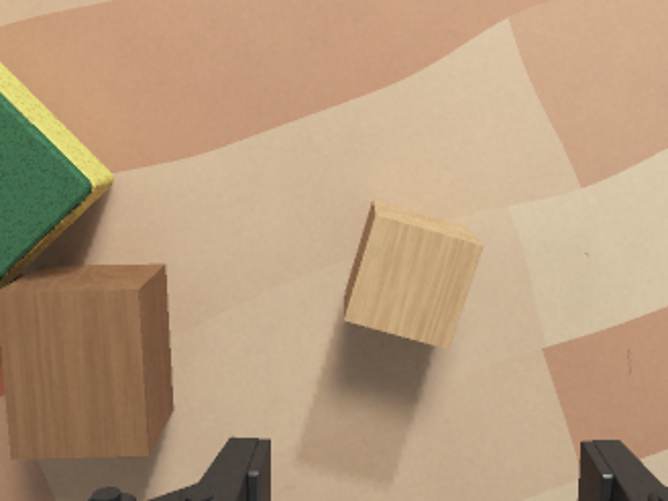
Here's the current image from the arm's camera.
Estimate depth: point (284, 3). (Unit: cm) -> Around 27.3 centimetres.
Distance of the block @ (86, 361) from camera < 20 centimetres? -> No.
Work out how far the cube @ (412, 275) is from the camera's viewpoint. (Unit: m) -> Around 0.254 metres.
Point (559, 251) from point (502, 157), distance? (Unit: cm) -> Around 4.2 centimetres.
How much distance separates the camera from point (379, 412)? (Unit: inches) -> Around 11.9 inches.
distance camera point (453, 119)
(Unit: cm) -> Around 27.9 centimetres.
